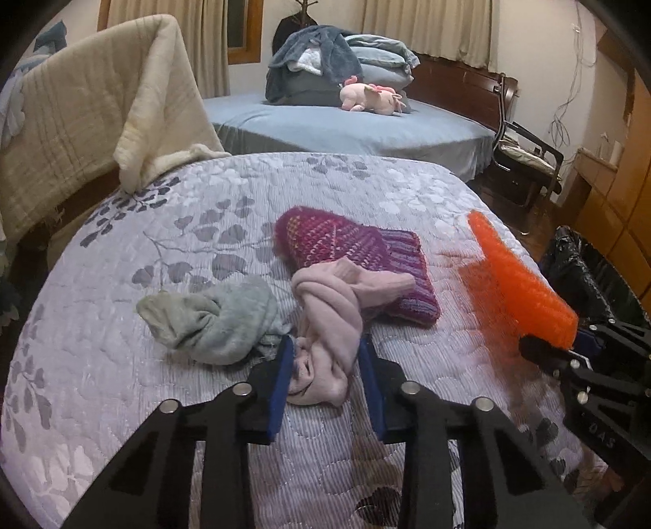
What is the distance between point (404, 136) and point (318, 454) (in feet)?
2.712

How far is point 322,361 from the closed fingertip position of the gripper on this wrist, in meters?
0.019

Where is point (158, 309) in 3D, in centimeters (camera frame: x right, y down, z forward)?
(-8.5, 1.6, 10.6)

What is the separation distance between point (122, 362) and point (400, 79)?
1.518 metres

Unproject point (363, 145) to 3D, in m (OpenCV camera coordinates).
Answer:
(0.095, -0.331, 0.558)

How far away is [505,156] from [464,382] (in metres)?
1.479

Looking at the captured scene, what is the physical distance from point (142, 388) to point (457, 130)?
1.516 meters

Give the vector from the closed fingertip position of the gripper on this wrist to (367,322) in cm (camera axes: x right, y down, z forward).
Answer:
(2.7, -0.6, 2.7)

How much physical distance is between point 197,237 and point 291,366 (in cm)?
16.2

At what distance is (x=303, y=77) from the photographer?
101.4cm

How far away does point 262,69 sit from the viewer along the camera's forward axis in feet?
6.231

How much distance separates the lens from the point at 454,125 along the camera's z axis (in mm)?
1147

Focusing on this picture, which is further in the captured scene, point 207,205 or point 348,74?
point 348,74

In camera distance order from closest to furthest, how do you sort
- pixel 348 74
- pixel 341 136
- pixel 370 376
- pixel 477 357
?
pixel 370 376 < pixel 477 357 < pixel 341 136 < pixel 348 74

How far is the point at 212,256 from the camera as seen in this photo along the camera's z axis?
18.8cm

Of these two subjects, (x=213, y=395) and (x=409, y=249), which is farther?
(x=409, y=249)

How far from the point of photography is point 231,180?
28.6 cm

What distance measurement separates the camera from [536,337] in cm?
11.6

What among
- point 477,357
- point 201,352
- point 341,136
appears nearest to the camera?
point 201,352

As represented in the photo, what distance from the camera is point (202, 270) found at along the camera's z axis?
179mm

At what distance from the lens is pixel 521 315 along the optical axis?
0.131 meters

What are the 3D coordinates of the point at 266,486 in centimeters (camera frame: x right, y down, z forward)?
(-2.8, 10.1, 8.6)

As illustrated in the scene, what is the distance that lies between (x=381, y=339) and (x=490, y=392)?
85 mm

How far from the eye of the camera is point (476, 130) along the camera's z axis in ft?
4.091

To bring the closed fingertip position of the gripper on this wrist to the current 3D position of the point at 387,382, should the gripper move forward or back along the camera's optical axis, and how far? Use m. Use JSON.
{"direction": "back", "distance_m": 0.049}

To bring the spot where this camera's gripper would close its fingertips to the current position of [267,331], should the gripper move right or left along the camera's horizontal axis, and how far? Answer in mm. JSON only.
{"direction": "left", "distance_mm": 30}

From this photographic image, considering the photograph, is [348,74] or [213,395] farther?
[348,74]
